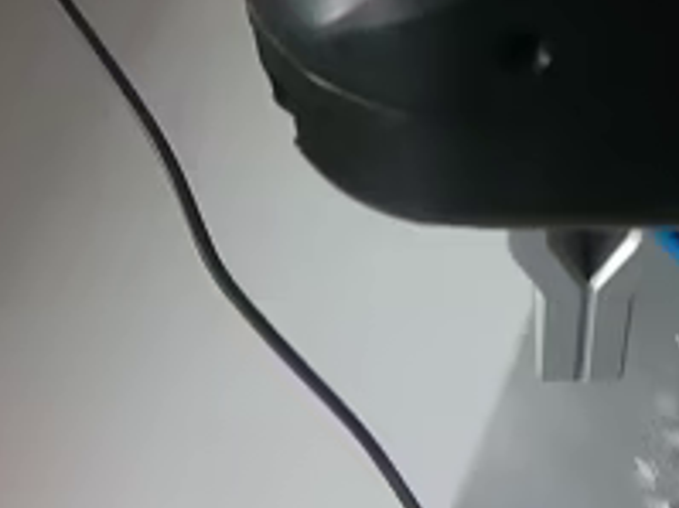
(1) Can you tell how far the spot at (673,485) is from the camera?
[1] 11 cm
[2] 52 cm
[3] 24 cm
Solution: 3
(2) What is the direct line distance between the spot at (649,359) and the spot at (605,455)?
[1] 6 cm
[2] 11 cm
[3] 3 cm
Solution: 3
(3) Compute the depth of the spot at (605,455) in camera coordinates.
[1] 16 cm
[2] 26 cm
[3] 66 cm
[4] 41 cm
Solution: 2
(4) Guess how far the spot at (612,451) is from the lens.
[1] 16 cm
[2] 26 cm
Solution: 2
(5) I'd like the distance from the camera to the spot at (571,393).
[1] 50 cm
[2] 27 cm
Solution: 2
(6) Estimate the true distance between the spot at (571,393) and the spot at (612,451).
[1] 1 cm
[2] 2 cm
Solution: 2
